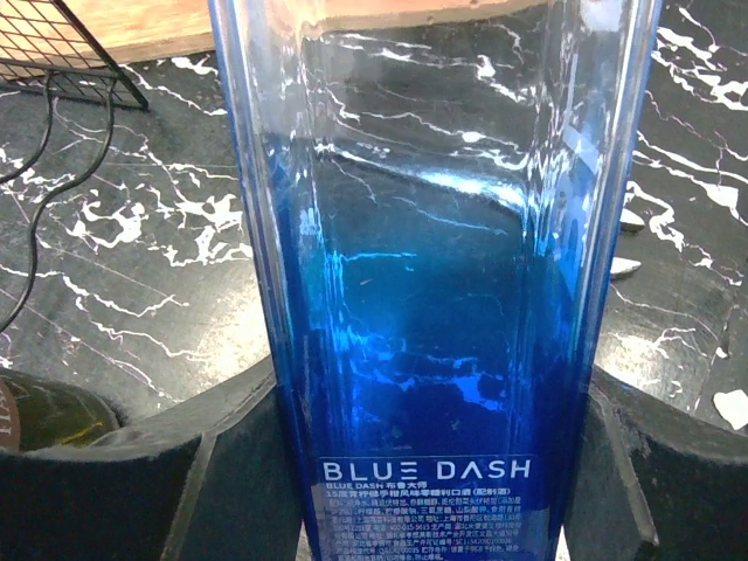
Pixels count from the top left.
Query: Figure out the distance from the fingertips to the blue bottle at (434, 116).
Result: 8.5cm
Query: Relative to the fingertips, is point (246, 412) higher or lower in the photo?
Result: lower
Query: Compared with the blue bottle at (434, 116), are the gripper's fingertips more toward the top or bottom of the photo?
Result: bottom
